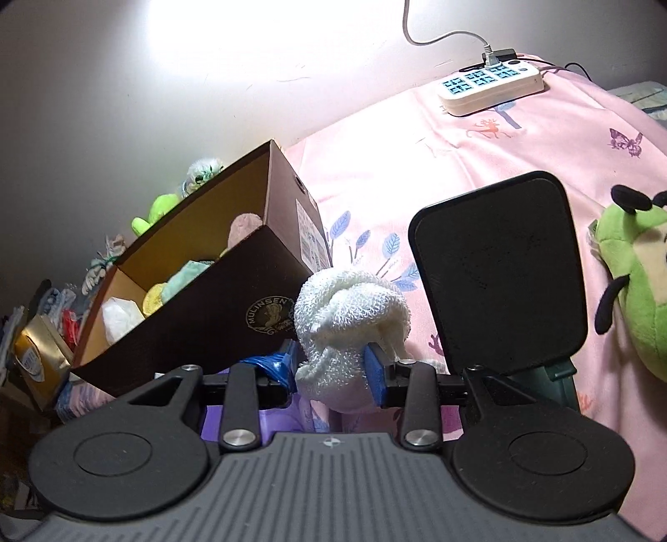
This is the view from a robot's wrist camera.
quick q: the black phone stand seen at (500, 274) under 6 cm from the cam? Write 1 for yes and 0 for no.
0

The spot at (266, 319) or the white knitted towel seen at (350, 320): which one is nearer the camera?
white knitted towel seen at (350, 320)

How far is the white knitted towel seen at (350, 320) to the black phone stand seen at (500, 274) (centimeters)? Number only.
8.0

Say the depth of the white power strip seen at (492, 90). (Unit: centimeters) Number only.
34.9

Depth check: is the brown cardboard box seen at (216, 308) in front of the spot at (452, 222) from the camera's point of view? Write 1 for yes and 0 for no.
0

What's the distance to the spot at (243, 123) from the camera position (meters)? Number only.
0.593

